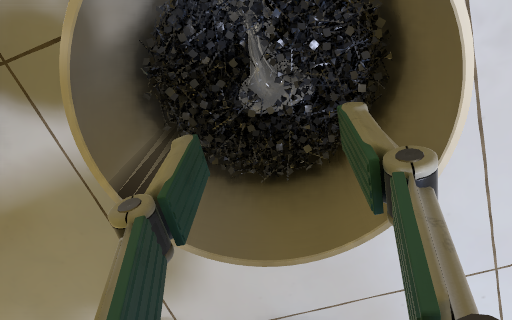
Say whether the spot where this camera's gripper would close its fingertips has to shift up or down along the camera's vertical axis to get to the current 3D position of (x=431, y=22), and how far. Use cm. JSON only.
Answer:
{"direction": "up", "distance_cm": 6.9}

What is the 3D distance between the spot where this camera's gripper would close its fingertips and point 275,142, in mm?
134

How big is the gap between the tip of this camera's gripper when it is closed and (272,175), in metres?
0.14

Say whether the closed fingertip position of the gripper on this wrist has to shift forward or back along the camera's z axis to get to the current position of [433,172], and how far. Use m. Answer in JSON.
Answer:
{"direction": "back", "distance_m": 0.055}

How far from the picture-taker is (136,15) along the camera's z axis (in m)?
0.24

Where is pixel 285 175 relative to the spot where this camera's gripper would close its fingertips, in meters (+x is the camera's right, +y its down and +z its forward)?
(0.018, 0.015, 0.139)

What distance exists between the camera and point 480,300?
1.494ft

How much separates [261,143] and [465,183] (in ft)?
0.77

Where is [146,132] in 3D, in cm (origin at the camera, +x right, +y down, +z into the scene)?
(-7.9, -2.0, 26.5)

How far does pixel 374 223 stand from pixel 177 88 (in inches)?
6.47

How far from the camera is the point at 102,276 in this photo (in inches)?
18.08

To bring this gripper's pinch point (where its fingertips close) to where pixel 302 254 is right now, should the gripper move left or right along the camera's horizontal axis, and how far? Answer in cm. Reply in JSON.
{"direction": "right", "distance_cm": 2.3}

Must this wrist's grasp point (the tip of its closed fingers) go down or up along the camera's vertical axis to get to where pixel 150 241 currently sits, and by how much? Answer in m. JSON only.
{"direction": "down", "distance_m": 0.029}

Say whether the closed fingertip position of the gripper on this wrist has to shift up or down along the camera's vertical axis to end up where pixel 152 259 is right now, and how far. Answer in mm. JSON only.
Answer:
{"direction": "down", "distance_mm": 34}

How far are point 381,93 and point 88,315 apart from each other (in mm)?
462

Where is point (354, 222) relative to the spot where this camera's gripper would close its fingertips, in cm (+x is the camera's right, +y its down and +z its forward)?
(5.6, 4.1, 6.1)

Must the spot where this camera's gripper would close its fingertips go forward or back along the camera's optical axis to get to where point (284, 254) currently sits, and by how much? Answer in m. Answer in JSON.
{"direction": "forward", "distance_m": 0.063}

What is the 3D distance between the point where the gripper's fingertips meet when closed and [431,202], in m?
0.08

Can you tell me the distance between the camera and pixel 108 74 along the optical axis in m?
0.22

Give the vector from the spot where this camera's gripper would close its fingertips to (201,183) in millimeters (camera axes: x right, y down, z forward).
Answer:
(-33, 13, 7)
